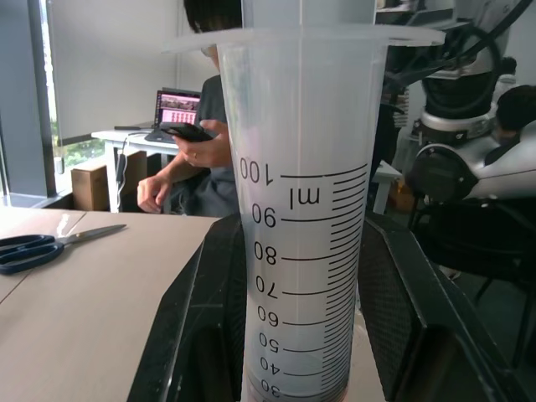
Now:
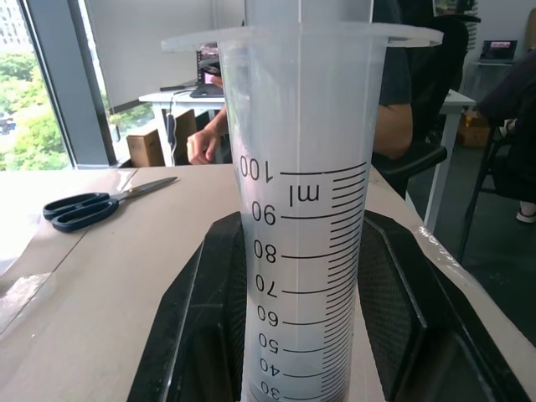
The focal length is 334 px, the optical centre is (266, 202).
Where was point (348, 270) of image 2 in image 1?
on the gripper
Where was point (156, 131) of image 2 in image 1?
[104, 167]
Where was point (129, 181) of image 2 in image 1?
[75, 225]
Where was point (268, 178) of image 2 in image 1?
moved
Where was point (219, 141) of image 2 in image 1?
[169, 188]
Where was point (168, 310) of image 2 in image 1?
on the gripper
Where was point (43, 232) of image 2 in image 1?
out of view
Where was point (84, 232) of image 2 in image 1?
[24, 276]
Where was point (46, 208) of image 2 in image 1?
out of view
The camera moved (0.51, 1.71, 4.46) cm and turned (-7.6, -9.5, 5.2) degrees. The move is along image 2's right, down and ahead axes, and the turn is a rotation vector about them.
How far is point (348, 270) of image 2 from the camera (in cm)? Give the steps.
In image 1: it moves with the camera, so can't triangulate
Depth ≈ 8.3 cm
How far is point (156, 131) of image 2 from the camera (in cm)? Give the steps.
In image 1: (104, 167)
Lens distortion: small
Corrected for the turn = (104, 167) rotated by (7.6, 9.5, -5.2) degrees = (161, 137)
Parallax in y = 137 − 131 = 6 px, too small to triangulate
Depth ≈ 124.9 cm
